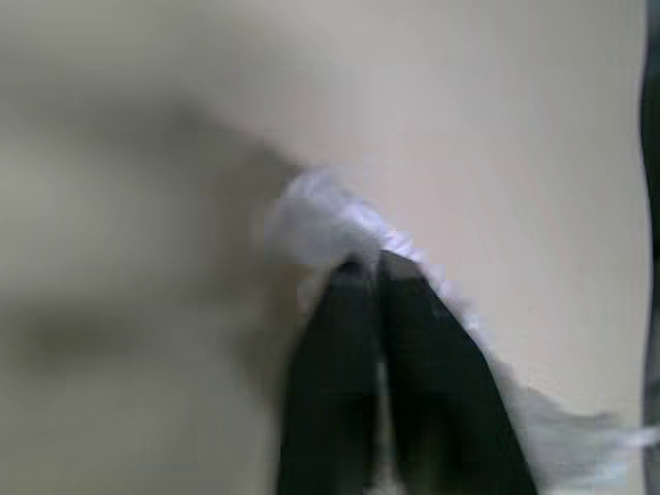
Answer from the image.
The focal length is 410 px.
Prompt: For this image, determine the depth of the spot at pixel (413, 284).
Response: Somewhere near 7.6 centimeters.

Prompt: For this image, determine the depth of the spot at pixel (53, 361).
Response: Somewhere near 9.0 centimeters.

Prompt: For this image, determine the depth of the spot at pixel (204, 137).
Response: Somewhere near 11.5 centimeters.

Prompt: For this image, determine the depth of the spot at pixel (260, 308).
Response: Somewhere near 10.9 centimeters.

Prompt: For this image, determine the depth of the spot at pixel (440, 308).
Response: Somewhere near 7.0 centimeters.

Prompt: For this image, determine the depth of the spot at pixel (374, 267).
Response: Somewhere near 8.9 centimeters.

